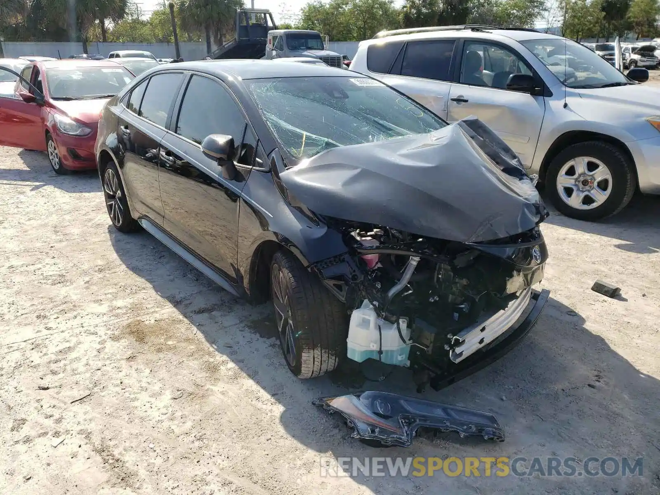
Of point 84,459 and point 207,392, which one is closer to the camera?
point 84,459

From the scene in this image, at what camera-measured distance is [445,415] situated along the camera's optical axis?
8.48 feet

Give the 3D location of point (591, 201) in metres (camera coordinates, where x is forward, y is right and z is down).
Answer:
(5.58, 2.78, -0.48)

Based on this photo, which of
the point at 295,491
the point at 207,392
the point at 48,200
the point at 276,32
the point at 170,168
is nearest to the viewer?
the point at 295,491

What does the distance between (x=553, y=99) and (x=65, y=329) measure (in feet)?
17.1

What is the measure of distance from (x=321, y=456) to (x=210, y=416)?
0.67 m

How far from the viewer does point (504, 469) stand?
2436 millimetres

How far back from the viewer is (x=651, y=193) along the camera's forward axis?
525 cm

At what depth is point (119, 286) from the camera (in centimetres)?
430

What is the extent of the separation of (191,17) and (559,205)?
4158cm

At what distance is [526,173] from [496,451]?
67.9 inches

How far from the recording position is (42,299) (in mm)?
4094

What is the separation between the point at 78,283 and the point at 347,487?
3054 millimetres

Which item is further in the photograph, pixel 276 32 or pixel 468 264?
pixel 276 32

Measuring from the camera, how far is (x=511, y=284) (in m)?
2.66

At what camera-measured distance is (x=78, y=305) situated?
4.00 m

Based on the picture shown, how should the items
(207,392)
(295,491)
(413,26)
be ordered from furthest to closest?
(413,26), (207,392), (295,491)

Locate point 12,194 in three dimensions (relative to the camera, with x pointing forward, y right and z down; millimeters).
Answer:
(7016, -4243, -713)

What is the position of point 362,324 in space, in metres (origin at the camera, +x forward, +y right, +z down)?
(2.56, 0.16, 0.37)

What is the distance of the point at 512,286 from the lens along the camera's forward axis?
2.68 m

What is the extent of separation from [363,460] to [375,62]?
614 centimetres

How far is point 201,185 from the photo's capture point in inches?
141

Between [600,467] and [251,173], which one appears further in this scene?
[251,173]
